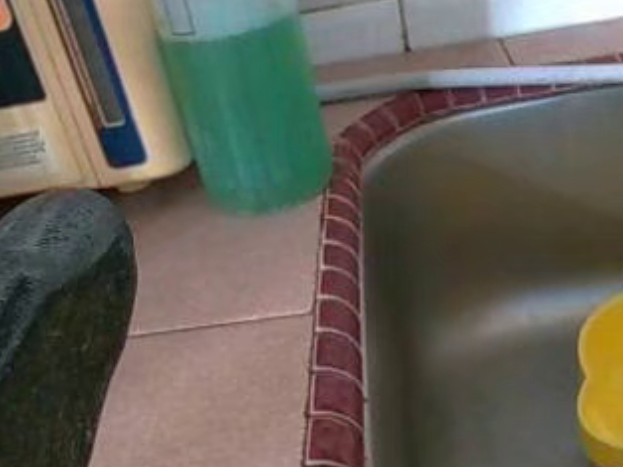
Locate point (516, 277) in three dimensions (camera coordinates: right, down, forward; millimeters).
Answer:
(120, 25, 462)

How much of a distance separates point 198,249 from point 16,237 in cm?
25.6

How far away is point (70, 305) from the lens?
0.261 feet

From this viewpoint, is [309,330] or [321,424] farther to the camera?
[309,330]

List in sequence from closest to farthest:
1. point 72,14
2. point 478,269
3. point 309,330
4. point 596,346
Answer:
1. point 309,330
2. point 72,14
3. point 596,346
4. point 478,269

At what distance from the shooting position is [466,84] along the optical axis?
43.3 cm

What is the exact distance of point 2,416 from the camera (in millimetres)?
67

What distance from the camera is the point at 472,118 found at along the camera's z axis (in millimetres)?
428

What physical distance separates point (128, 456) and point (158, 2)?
0.566ft

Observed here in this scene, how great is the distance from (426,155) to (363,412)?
0.203 metres

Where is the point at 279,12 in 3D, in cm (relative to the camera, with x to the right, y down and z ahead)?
(-1.3, -8.9, 31.8)

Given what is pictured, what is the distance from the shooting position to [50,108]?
33.8 cm

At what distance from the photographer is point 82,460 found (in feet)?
0.283

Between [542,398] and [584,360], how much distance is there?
0.052 m

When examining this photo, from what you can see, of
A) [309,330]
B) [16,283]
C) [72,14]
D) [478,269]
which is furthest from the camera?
[478,269]

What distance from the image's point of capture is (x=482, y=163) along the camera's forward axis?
436 millimetres

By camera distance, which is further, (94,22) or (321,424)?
(94,22)

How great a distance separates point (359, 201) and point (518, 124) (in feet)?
0.397

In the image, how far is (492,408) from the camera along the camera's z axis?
42.8cm

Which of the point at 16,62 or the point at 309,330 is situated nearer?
the point at 309,330

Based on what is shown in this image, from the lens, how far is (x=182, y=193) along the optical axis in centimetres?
38.7

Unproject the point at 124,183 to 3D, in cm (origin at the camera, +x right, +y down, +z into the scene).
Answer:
(-9.0, -2.4, 38.9)

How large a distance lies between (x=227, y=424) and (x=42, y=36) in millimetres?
179
